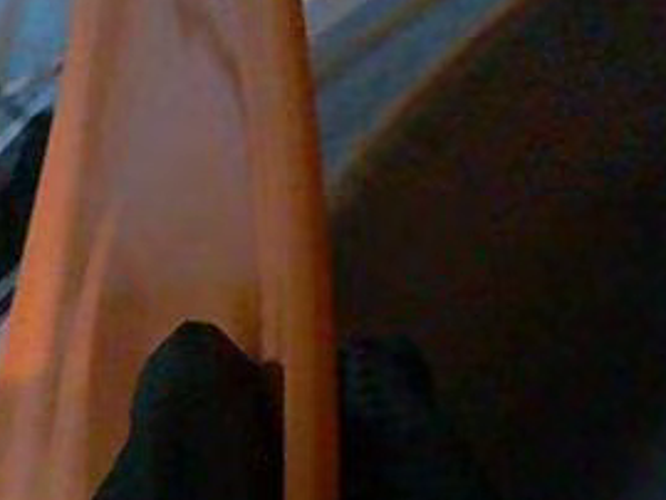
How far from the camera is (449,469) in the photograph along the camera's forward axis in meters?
0.07

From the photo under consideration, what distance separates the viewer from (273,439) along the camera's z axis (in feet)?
0.25

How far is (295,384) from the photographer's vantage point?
7.6 centimetres

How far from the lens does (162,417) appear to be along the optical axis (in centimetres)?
7.4

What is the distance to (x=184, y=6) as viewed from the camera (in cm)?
14.3

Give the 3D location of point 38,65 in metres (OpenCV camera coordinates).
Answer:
(-0.140, -0.087, 0.460)

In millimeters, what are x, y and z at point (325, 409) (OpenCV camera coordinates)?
(-1, 12, 75)

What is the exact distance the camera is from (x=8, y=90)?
1.558ft

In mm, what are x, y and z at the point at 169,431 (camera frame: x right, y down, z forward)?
(-12, 14, 72)

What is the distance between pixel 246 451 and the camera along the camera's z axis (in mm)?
72

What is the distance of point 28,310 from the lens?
22.9 cm

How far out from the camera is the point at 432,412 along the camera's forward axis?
76 mm
